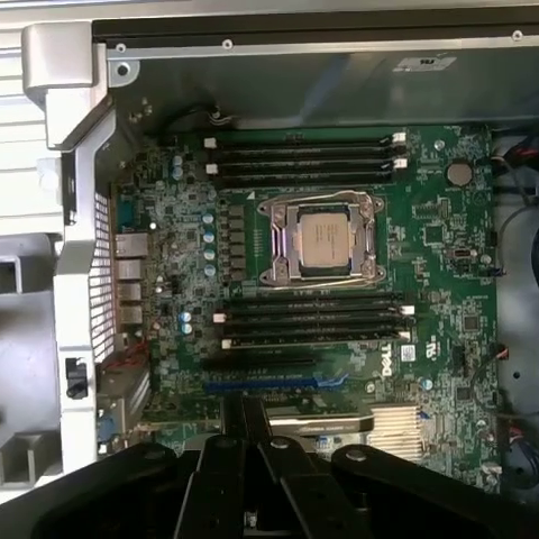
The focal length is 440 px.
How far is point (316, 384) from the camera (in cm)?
34.6
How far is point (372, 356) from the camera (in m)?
0.359
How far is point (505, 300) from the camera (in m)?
0.355
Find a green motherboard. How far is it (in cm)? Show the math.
Position in the image: (361, 336)
Edge pixels: (303, 129), (306, 436)
Apparent size = √((306 - 303)² + (436 - 129)²) = 307 px
True size ≈ 23.4 cm
Depth = focal length × true size / apparent size = 440 × 23.4 / 307 = 33.5 cm
